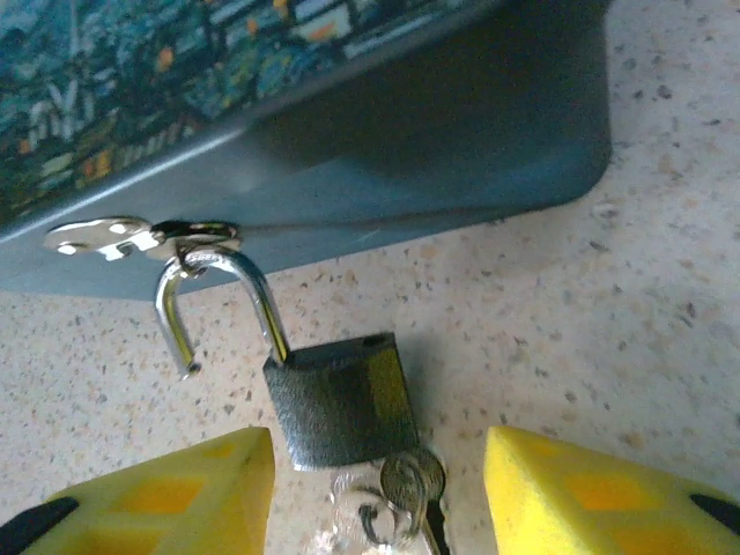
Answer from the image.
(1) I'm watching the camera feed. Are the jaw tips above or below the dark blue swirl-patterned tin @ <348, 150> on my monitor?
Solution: Below
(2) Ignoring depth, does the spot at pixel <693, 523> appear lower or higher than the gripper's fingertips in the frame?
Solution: Lower
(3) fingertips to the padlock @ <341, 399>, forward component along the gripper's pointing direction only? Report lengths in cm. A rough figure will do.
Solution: About 1 cm
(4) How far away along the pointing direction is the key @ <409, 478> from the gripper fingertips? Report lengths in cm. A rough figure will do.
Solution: About 1 cm
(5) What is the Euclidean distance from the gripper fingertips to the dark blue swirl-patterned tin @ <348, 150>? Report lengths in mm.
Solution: About 61 mm
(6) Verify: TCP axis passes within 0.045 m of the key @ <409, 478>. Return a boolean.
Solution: True
